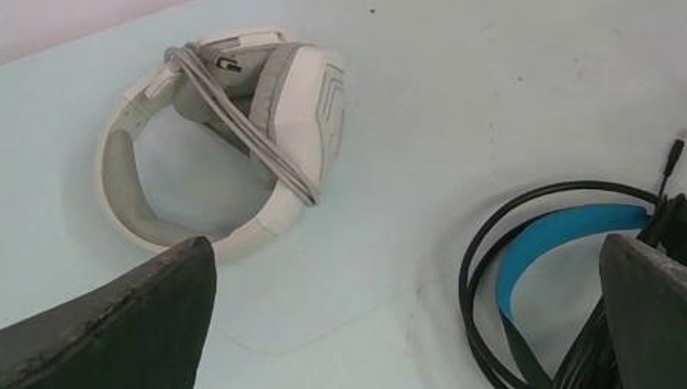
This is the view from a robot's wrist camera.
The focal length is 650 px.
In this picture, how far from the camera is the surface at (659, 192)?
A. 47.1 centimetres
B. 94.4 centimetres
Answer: A
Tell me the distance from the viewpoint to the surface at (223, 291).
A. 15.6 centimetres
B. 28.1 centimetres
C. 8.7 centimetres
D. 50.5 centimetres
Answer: D
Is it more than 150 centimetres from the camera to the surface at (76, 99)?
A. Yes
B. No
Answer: B
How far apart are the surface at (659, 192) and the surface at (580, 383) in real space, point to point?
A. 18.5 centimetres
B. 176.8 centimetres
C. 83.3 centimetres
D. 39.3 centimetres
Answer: A
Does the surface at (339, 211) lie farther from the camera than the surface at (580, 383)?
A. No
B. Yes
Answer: B
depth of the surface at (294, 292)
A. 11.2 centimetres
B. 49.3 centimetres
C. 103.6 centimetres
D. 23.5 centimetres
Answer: B
